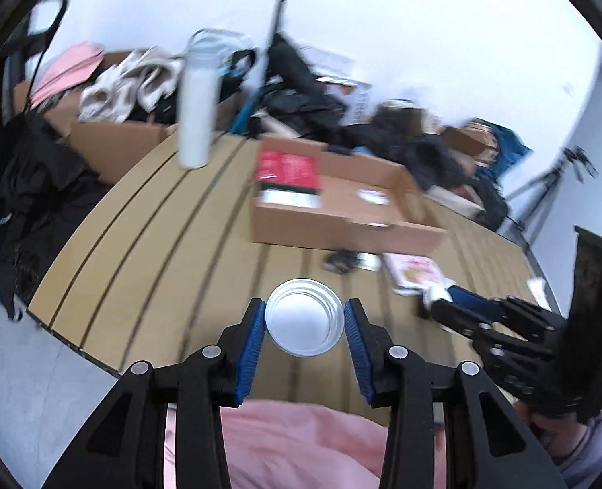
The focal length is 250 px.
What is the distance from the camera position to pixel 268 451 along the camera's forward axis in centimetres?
15.7

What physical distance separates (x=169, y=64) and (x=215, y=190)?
0.400 meters

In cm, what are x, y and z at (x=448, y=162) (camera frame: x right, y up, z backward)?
(38.8, 21.6, -54.2)

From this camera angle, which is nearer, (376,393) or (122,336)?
(376,393)

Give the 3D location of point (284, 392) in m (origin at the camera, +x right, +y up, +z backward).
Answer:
(-0.017, -0.148, -0.216)

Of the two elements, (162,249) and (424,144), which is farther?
(424,144)

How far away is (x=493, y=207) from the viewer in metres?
0.614

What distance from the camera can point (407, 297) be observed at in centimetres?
34.1

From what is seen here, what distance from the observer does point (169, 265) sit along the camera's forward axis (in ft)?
0.896

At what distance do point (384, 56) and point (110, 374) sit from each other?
3.907 ft

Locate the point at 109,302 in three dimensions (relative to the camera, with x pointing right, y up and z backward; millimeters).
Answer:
(-218, -66, -214)

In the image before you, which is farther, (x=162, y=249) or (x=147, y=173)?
(x=147, y=173)

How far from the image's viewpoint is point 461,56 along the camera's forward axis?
0.651 m

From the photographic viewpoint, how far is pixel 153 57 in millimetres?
453

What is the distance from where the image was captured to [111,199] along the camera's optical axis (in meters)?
0.307

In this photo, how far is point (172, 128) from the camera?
486mm

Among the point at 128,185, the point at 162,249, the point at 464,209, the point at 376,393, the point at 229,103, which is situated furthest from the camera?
the point at 229,103

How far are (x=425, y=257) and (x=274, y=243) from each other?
0.856 ft

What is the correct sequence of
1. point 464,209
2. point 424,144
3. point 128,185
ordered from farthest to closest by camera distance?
point 464,209, point 424,144, point 128,185

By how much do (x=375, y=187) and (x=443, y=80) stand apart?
0.757 metres

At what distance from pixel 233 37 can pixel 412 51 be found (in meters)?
0.733

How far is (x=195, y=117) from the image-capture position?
0.335m

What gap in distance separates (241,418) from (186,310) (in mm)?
129
